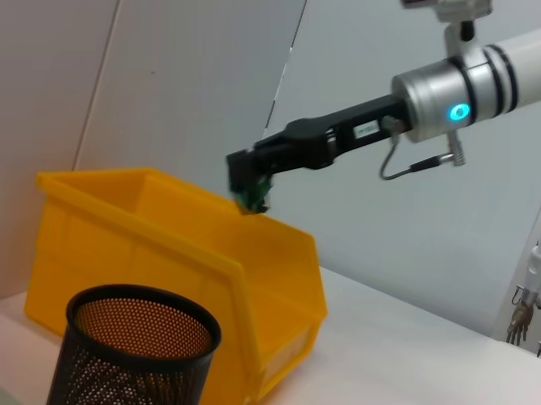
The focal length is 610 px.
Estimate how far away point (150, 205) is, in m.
0.58
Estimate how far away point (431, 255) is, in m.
0.83
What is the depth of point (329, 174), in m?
0.87
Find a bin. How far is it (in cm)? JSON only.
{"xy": [127, 226], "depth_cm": 43.9}
